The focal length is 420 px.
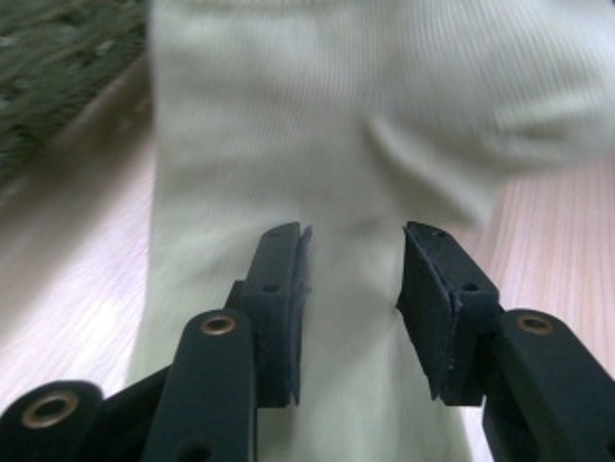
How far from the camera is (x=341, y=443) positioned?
0.088 metres

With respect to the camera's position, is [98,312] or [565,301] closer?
[98,312]

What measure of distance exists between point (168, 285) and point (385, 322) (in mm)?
52

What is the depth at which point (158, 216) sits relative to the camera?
0.340ft

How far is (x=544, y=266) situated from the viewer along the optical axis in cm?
15.0

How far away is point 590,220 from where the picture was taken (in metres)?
0.169

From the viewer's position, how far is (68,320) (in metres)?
0.103

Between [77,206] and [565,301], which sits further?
[565,301]

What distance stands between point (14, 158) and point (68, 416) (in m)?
0.088

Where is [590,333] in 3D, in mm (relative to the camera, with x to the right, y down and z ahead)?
(98, 36, 141)

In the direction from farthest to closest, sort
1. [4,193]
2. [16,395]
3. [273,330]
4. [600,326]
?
[600,326]
[4,193]
[16,395]
[273,330]

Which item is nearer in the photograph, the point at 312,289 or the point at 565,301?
the point at 312,289

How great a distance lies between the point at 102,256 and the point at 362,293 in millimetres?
70

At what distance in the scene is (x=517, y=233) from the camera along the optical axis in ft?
0.506

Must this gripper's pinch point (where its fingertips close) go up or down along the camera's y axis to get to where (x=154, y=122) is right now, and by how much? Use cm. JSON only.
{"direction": "up", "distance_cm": 4.2}

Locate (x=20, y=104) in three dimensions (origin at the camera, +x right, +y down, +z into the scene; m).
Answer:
(-0.074, -0.033, 0.108)

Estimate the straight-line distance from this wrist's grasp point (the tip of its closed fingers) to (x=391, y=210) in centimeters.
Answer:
2.3

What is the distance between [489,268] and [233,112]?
9.8 centimetres

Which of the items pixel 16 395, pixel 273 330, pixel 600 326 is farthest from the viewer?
pixel 600 326

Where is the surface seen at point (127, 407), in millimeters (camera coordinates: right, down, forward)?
(-26, 26, 61)

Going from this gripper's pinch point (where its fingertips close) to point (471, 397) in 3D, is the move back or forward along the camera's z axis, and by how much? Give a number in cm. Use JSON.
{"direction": "back", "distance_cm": 3.8}

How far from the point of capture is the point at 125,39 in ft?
0.454

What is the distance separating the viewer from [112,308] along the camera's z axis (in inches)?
4.22

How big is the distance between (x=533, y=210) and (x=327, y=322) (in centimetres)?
11.0

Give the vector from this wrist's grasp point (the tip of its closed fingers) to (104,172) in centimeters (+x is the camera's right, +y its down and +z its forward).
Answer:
(-7.2, -2.5, 1.1)

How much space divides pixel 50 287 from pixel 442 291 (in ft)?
0.311

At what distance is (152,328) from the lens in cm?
9.3
